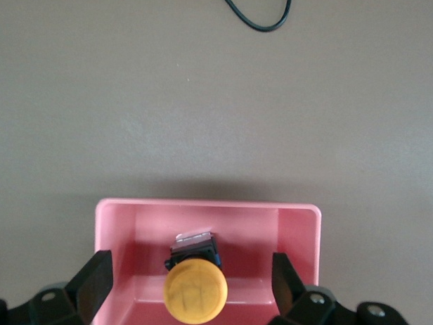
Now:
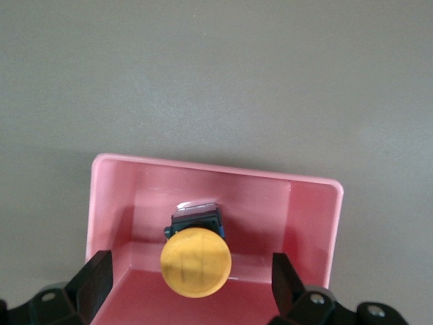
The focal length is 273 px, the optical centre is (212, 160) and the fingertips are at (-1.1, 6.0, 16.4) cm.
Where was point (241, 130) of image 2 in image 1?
[228, 162]
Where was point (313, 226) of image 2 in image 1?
[299, 246]
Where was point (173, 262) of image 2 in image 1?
[175, 292]
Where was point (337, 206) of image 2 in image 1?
[318, 226]
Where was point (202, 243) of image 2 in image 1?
[199, 273]
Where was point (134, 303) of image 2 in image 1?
out of view
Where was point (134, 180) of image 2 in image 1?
[135, 218]
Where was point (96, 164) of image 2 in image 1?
[99, 208]
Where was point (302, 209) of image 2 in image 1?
[288, 230]
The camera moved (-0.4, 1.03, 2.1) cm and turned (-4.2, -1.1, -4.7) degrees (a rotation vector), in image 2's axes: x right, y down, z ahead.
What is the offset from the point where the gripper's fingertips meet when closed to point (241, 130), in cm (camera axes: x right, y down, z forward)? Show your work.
In image 1: (228, 162)
Lens distortion: small, but the parallax is too slight for a reliable depth
Depth ≈ 22.3 cm
Right of the camera = (x − centre x) × depth ÷ focal length = (241 − 212) × 22.3 ÷ 273 = 2.4 cm
Down from the camera = (y − centre y) × depth ÷ focal length = (130 − 160) × 22.3 ÷ 273 = -2.5 cm
From the fingertips = (right, down, depth) − fingertips = (2.4, -2.5, 22.3) − (-1.1, 6.0, 16.4) = (3.5, -8.5, 5.9) cm
Between the fingers? no
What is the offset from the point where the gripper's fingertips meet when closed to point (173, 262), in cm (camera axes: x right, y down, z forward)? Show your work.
In image 1: (175, 292)
Lens distortion: small
Corrected for the turn = (175, 292) rotated by (4.2, 1.1, 4.7) degrees = (172, 265)
Parallax in y = 265 − 262 = 3 px, too small to triangulate
Depth ≈ 14.5 cm
Right of the camera = (x − centre x) × depth ÷ focal length = (173 − 212) × 14.5 ÷ 273 = -2.1 cm
Down from the camera = (y − centre y) × depth ÷ focal length = (262 − 160) × 14.5 ÷ 273 = 5.4 cm
From the fingertips = (right, down, depth) − fingertips = (-2.1, 5.4, 14.5) − (-1.1, 6.0, 16.4) = (-1.0, -0.6, -1.9) cm
Between the fingers? yes
